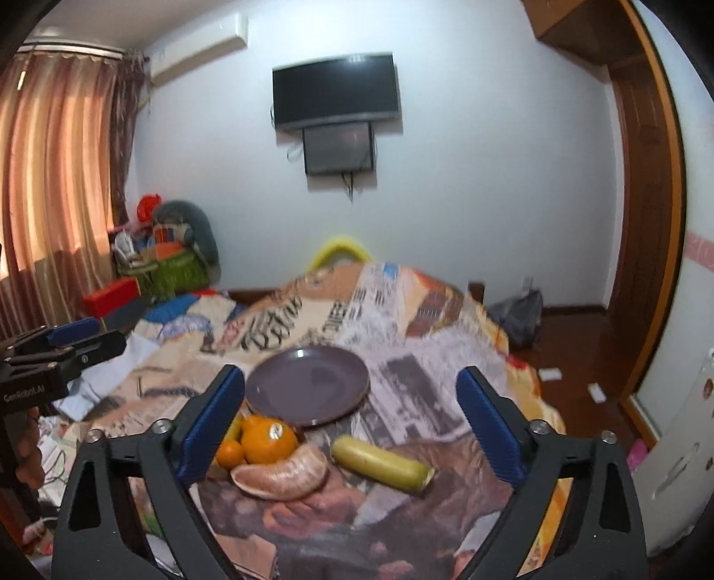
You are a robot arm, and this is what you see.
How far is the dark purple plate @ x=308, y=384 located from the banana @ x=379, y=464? Straight line: 19.9 centimeters.
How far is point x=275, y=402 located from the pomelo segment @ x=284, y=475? Straight line: 15.6 centimeters.
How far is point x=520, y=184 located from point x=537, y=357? Straight line: 104.4 centimeters.
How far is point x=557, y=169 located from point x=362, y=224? Straight line: 137.5 centimeters.
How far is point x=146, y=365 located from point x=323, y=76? Straight line: 163.5 centimeters.
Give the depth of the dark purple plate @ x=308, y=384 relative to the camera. I'd estimate 41.7 centimeters.
